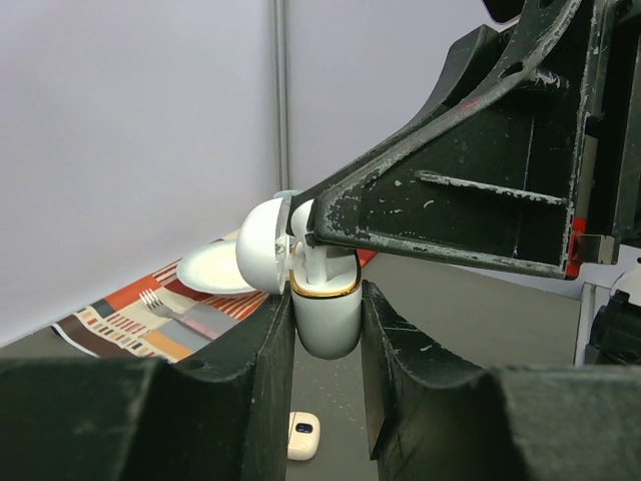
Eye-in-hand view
Operator: the depth at the surface at (455, 53), in cm?
Robot: 17.1 cm
Operator: i need the depth for the surface at (436, 144)
Answer in cm.
Robot: 12.0 cm
Operator: Is the surface at (118, 41) nearer than 130 cm to the camera or not? True or false?
Robot: true
Operator: How far apart, point to point, are the surface at (221, 142) and the surface at (335, 275), in cm?
Robot: 81.2 cm
Operator: Is the camera closer to the surface at (335, 275) than to the surface at (221, 142)? True or false?
Robot: true
